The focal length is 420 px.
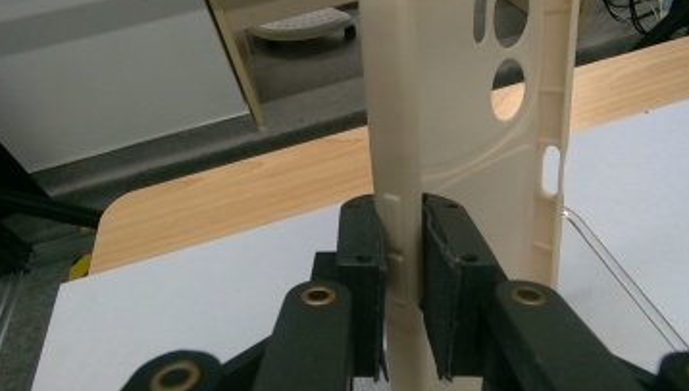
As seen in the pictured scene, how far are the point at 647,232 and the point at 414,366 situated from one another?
0.647 ft

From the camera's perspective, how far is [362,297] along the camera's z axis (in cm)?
7.6

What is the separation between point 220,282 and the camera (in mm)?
244

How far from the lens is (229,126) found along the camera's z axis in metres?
1.406

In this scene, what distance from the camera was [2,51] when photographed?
108.3 centimetres

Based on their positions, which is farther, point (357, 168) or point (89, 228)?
point (89, 228)

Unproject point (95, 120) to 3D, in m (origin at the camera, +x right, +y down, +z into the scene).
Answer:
(-0.745, -0.224, 1.271)

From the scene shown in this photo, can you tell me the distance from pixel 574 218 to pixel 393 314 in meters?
0.189

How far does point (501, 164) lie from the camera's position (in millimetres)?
123

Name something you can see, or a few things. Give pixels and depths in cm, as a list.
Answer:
- phone case (468, 168): 11.6 cm

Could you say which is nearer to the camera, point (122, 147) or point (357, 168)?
point (357, 168)

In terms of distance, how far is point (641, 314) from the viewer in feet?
0.631

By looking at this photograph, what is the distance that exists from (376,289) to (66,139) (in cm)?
149.3

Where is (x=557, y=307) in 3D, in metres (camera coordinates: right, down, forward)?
(0.034, 0.018, 0.065)

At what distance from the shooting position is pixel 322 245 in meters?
0.251

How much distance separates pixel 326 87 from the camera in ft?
5.056

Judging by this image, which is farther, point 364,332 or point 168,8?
point 168,8
